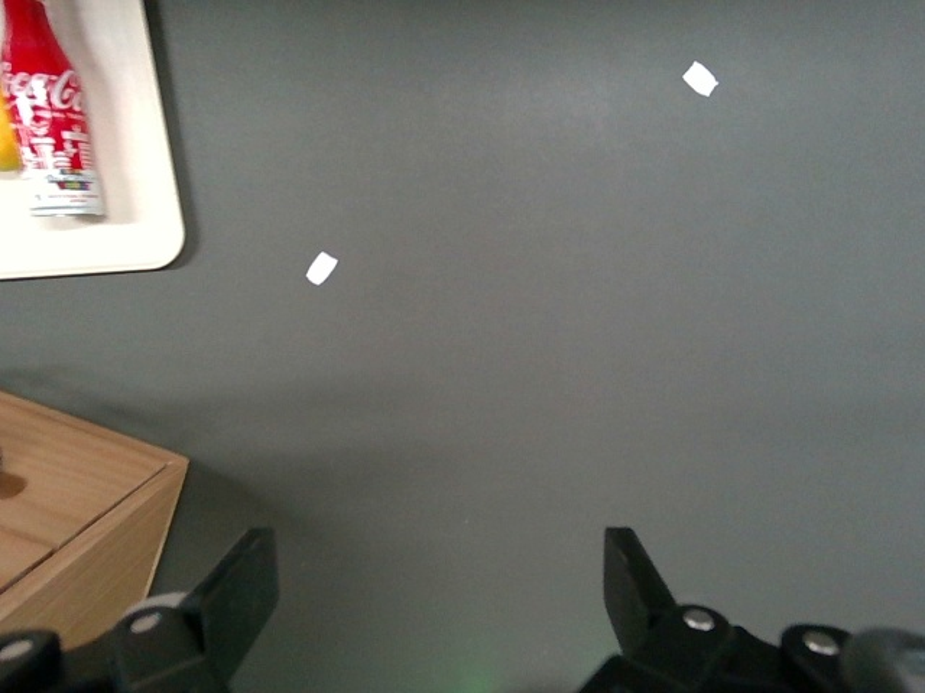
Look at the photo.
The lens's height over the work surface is 52.0 cm.
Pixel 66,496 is 11.8 cm above the work surface.
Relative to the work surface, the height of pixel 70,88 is 3.5 cm.
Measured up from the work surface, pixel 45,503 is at 13.3 cm.
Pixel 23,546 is 17.8 cm above the work surface.
